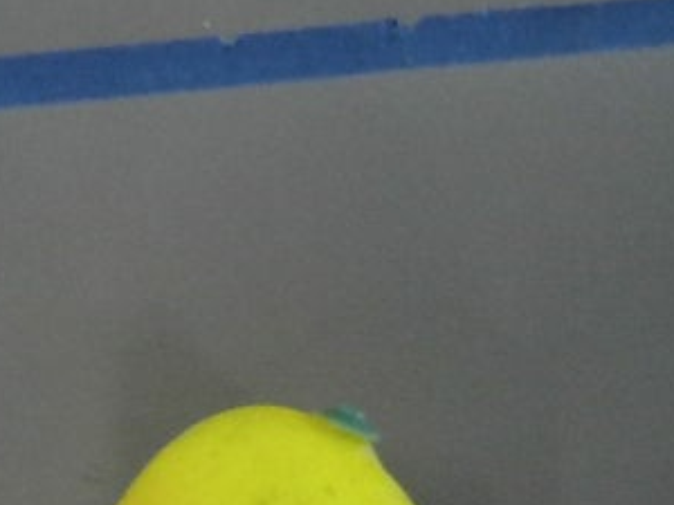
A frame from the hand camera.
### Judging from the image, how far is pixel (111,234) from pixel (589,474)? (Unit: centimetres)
10.0 centimeters.

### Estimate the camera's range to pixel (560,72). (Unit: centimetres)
21.1 centimeters.

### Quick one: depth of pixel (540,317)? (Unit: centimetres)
20.5 centimeters.

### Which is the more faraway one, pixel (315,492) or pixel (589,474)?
Pixel (589,474).

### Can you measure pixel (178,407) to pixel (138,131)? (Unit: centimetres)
5.3 centimeters.

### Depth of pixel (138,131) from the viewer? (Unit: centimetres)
19.5 centimeters.

